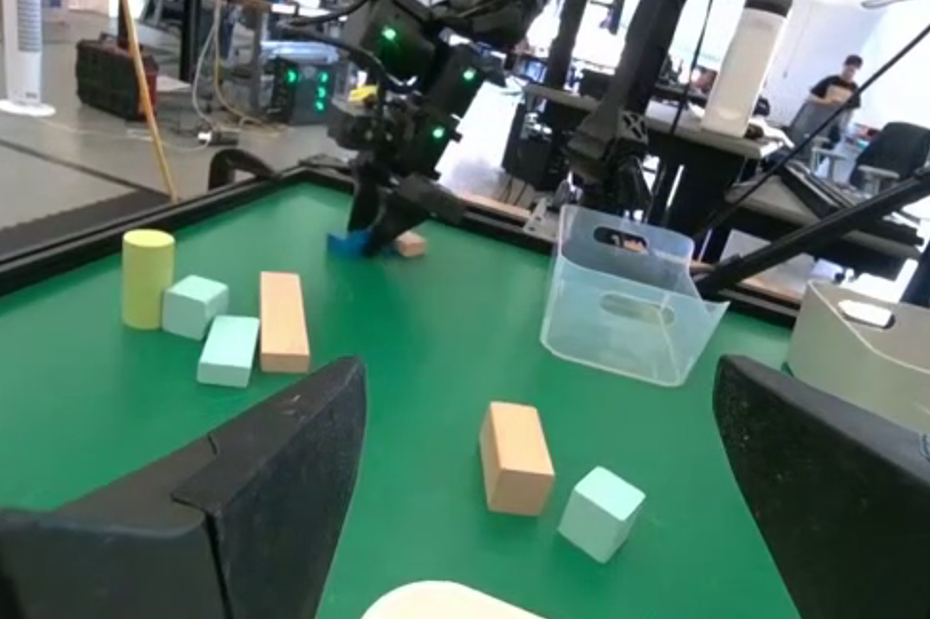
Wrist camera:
(1) What is the real-world size of the yellow cylinder located at (x=146, y=241) at its longest? (Unit: cm)
Solution: approximately 6.5 centimetres
(2) Teleop here, how wide is the small blue block located at (x=228, y=358) so I can set the jaws? (Unit: cm)
Solution: approximately 2.9 centimetres
(3) Could you estimate how far the small blue block located at (x=228, y=358) is from the camera? (Unit: cm)
Solution: approximately 36.9 centimetres
